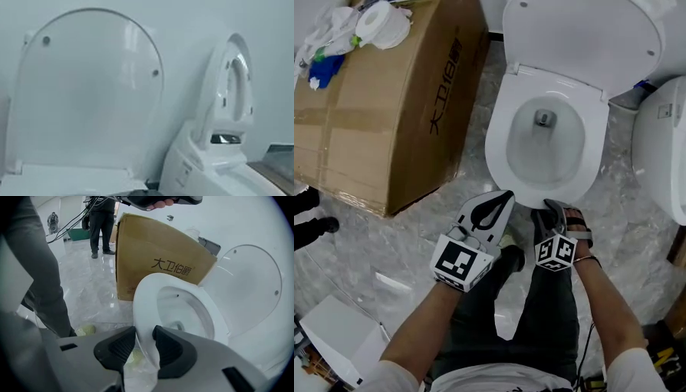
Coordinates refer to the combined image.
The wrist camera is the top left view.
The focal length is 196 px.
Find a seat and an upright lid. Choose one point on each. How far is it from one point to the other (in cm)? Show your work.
Seat: at (38, 187), depth ≈ 36.7 cm
Upright lid: at (88, 90), depth ≈ 44.3 cm
Gap across the image ≈ 22.8 cm
Depth gap = 44.3 − 36.7 = 7.6 cm
Straight-line distance = √(gap across the image² + depth gap²) = √(22.8² + 7.6²) = 24.0 cm
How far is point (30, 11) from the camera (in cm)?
57.8
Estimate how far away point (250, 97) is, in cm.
97.8
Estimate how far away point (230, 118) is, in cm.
84.1
